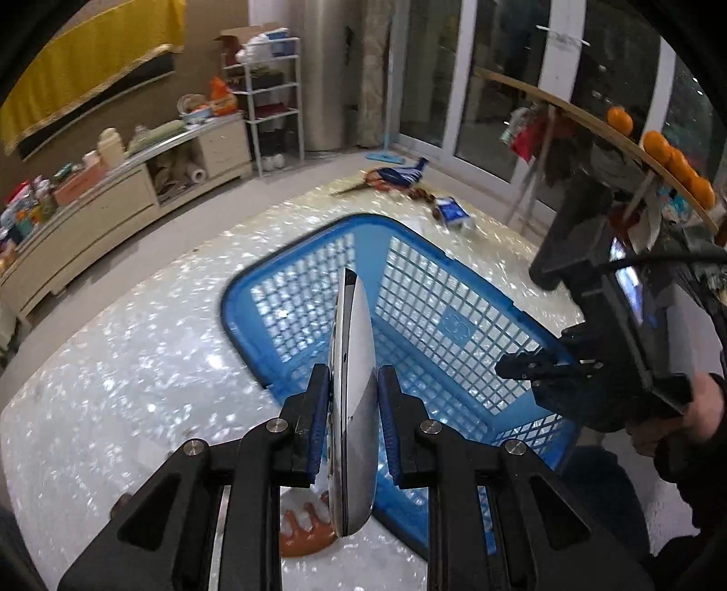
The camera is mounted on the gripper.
Prompt: From the camera's point of view, is the point at (274,247) or the point at (395,104) farther away?
Response: From the camera's viewpoint, the farther of the point at (395,104) and the point at (274,247) is the point at (395,104).

Prompt: Where along the depth axis is the point at (148,358), counting from the camera in cm?
Response: From where the picture was taken, the point at (148,358) is about 28.9 cm away.

Prompt: Give the depth of the point at (420,255) relative to the camera. [cm]
Response: From the viewpoint of this photo, the point at (420,255) is 25.3 cm away.

